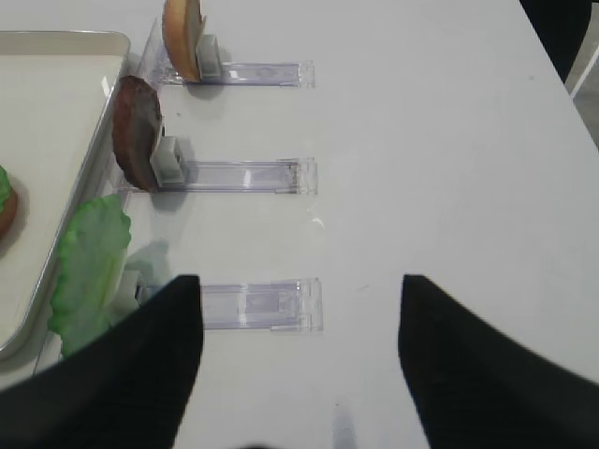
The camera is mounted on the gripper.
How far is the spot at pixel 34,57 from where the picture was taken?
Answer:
approx. 51.9 centimetres
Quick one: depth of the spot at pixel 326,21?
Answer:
approx. 56.7 centimetres
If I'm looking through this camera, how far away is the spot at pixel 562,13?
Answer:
approx. 105.1 centimetres
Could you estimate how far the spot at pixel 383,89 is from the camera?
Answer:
approx. 49.1 centimetres
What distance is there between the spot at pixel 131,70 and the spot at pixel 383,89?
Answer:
approx. 27.5 centimetres
